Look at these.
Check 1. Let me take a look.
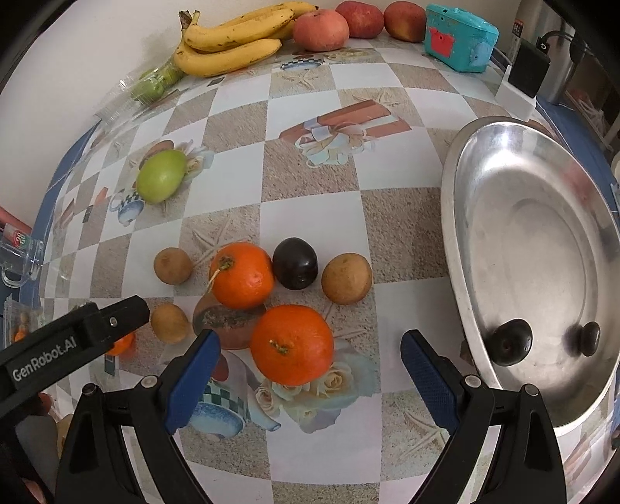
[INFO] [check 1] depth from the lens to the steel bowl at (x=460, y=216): 11.5 centimetres
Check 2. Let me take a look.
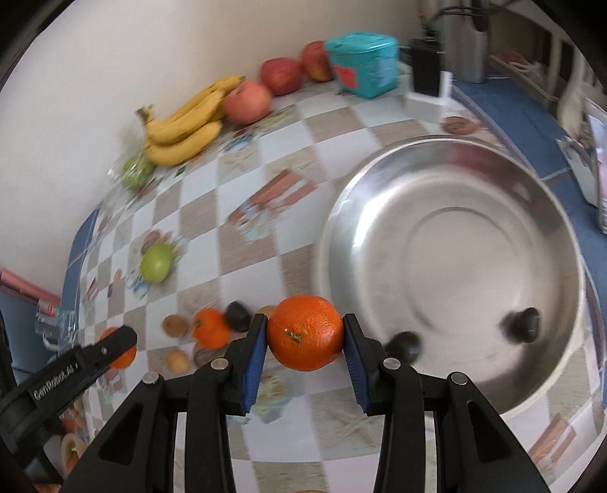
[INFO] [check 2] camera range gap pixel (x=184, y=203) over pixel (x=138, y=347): 5.4 centimetres
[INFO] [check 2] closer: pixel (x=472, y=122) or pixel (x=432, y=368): Pixel (x=432, y=368)
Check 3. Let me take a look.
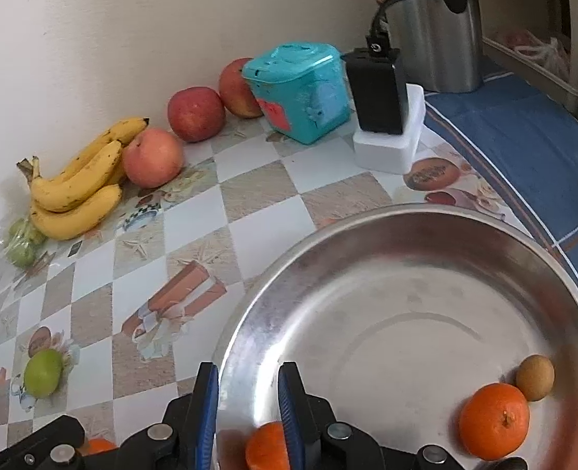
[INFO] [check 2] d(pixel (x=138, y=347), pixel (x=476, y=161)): 43.5 centimetres
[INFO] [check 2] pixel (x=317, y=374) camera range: 16.2 centimetres
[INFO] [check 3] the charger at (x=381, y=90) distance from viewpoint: 21.4 centimetres
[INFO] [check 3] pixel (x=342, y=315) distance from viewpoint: 19.5 centimetres
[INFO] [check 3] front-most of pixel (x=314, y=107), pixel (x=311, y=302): Pixel (x=311, y=302)
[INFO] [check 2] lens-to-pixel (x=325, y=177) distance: 22.3 centimetres
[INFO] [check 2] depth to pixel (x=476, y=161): 15.6 centimetres
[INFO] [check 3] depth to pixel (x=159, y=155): 32.1 centimetres
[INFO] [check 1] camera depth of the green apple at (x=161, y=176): 14.9 centimetres
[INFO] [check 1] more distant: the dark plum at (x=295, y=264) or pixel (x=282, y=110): Pixel (x=282, y=110)
